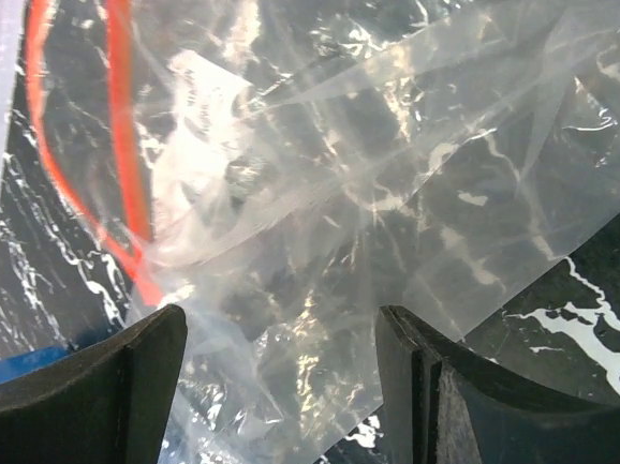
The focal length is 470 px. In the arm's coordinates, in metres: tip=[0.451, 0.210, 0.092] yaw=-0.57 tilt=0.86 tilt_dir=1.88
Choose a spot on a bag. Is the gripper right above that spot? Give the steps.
Bag: pixel (325, 160)
Spot straight below the gripper: (398, 253)
Error right in the image ≈ -0.040 m
Error up in the image ≈ 0.036 m
Image right, in the arm's axes = (cos(yaw), sin(yaw)) = (cos(-0.57), sin(-0.57)) = (0.842, -0.540)
Image up, in the arm's axes = (-sin(yaw), cos(yaw)) = (0.540, 0.842)
Move = error right × image right + error up × image up = -0.040 × (0.842, -0.540) + 0.036 × (0.540, 0.842) = (-0.014, 0.052) m
Target = tip + move = (0.451, 0.210) + (-0.014, 0.052) = (0.437, 0.262) m
Length of the move = √((-0.014)² + 0.052²) = 0.054 m
Lined up (within 0.02 m)? 0.054 ≥ 0.02, so no
